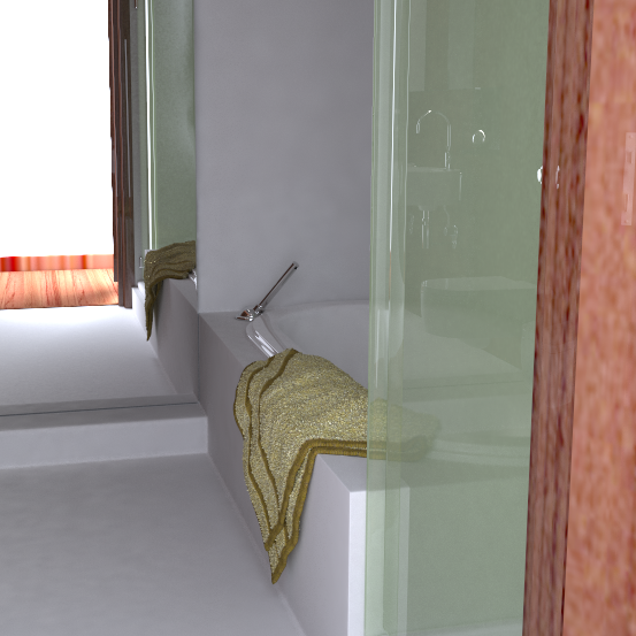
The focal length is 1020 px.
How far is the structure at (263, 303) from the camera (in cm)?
348.0
